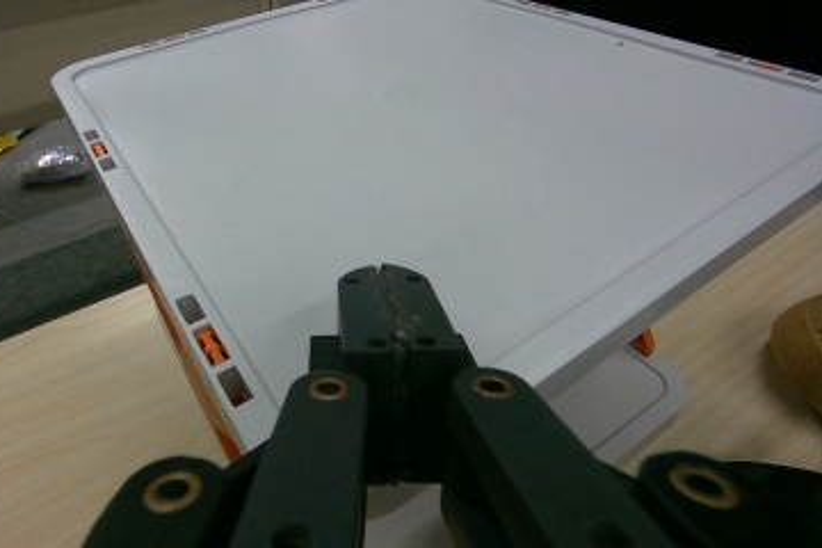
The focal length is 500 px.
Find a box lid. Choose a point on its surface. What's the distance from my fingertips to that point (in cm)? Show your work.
Where the fingertips would meet: pixel (381, 307), depth ≈ 11.4 cm
Box lid: pixel (448, 147), depth ≈ 17.1 cm
Forward = object depth - fingertip depth = 17.1 - 11.4 = 5.7 cm
Right of the fingertips ≈ 2.8 cm
Down from the fingertips ≈ -5.1 cm
Straight-line distance = √(forward² + right² + down²) = √(5.7² + 2.8² + (-5.1)²) = 8.1 cm
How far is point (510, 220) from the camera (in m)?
0.129
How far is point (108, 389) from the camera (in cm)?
31.1
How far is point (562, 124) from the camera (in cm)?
17.7
